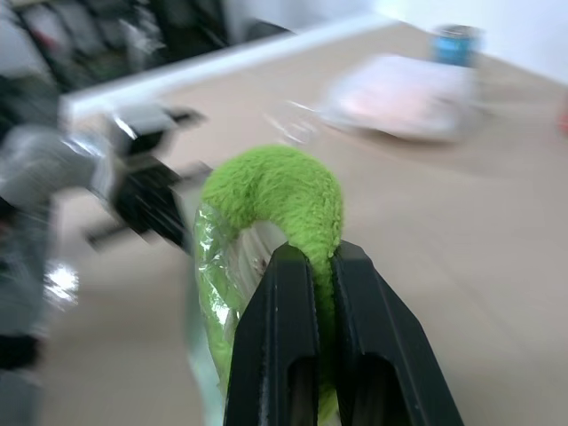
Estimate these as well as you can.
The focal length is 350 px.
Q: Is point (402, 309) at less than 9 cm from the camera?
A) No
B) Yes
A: B) Yes
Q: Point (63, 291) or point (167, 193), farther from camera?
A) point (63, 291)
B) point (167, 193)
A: A) point (63, 291)
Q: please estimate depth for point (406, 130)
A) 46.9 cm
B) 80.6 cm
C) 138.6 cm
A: A) 46.9 cm
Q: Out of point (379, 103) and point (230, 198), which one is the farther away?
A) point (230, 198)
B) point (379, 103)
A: B) point (379, 103)
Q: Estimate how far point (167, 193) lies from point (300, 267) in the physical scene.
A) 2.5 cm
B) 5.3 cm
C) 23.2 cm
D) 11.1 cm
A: C) 23.2 cm
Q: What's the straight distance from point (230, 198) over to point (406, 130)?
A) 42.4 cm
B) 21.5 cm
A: A) 42.4 cm
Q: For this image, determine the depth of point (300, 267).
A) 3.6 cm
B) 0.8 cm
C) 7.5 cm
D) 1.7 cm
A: C) 7.5 cm
